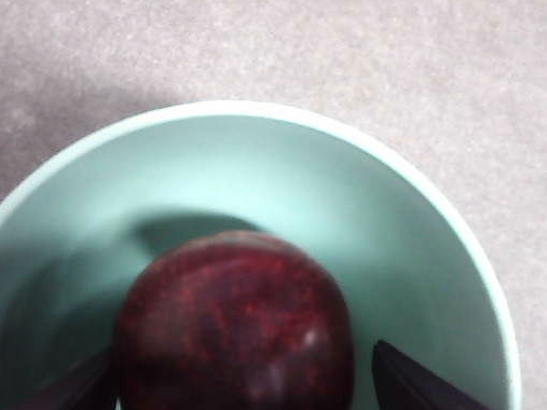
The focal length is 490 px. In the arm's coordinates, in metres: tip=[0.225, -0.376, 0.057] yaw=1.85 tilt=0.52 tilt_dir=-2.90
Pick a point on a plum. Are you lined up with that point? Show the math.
Plum: pixel (232, 360)
Spot straight below the gripper: (252, 358)
Gap right in the image ~ -0.005 m
Gap up in the image ~ 0.001 m
Image right, in the arm's axes = (cos(yaw), sin(yaw)) = (cos(1.85), sin(1.85)) = (-0.276, 0.961)
Image up, in the arm's axes = (-sin(yaw), cos(yaw)) = (-0.961, -0.276)
Move = gap right * image right + gap up * image up = -0.005 * (-0.276, 0.961) + 0.001 * (-0.961, -0.276) = (0.000, -0.005) m
Goal = tip + move = (0.225, -0.376) + (0.000, -0.005) = (0.225, -0.381) m
Distance to move = sqrt(0.000**2 + (-0.005)**2) = 0.005 m
Lined up (within 0.02 m)? 0.005 < 0.02, so yes
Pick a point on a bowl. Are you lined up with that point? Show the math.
Bowl: pixel (218, 160)
Spot straight below the gripper: (252, 358)
Gap right in the image ~ -0.009 m
Gap up in the image ~ 0.052 m
Image right, in the arm's axes = (cos(yaw), sin(yaw)) = (cos(1.85), sin(1.85)) = (-0.276, 0.961)
Image up, in the arm's axes = (-sin(yaw), cos(yaw)) = (-0.961, -0.276)
Move = gap right * image right + gap up * image up = -0.009 * (-0.276, 0.961) + 0.052 * (-0.961, -0.276) = (-0.047, -0.023) m
Goal = tip + move = (0.225, -0.376) + (-0.047, -0.023) = (0.178, -0.399) m
Distance to move = sqrt((-0.047)**2 + (-0.023)**2) = 0.052 m
Lined up (within 0.02 m)? 0.052 >= 0.02, so no
